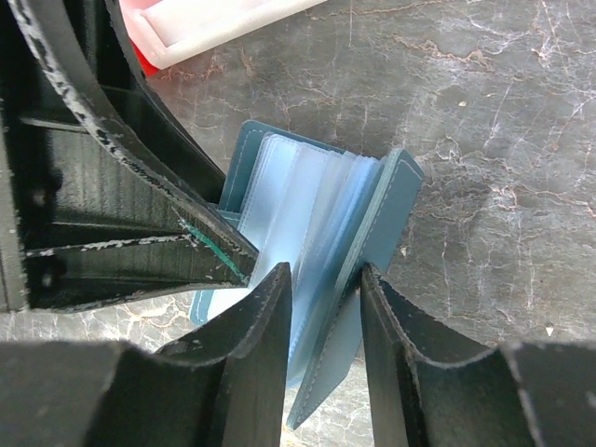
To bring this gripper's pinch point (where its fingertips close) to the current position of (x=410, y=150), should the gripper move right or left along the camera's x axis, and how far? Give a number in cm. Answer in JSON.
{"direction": "right", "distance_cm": 4.5}

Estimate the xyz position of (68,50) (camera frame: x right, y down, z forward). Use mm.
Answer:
(-58, -44, 106)

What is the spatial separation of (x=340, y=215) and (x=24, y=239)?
9.7 cm

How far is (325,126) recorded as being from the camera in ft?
0.71

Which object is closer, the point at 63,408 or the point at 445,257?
the point at 63,408

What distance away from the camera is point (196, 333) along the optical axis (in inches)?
3.37

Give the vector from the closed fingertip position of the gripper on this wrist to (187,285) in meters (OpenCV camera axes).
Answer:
(-0.052, 0.006, 0.008)

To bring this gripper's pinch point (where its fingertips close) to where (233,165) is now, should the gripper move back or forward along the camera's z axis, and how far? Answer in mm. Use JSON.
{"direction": "forward", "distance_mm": 30}

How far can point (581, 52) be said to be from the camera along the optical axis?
162mm

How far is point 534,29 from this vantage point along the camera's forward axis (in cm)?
17.0

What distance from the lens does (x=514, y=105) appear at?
174mm

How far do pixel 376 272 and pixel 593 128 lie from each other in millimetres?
119

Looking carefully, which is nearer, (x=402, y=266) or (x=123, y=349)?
(x=123, y=349)

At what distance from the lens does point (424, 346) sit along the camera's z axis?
2.85 inches

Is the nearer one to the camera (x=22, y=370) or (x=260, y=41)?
(x=22, y=370)

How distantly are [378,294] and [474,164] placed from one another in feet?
0.35

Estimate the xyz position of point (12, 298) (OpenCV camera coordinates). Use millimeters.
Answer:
(-87, 23, 130)

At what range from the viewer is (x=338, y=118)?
0.21m

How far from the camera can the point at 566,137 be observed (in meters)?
0.16

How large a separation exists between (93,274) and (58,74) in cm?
7.1

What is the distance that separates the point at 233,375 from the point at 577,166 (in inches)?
6.77

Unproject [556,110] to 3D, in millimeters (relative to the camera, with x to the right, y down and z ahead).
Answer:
(113, -49, 166)

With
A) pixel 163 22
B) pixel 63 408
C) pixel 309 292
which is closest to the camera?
pixel 63 408

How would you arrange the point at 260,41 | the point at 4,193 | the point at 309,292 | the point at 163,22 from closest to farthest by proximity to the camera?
the point at 4,193 → the point at 309,292 → the point at 163,22 → the point at 260,41

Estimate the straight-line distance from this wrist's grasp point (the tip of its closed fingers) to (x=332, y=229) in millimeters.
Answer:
17

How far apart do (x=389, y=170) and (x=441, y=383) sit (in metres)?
0.10

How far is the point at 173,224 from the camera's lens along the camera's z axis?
145 mm
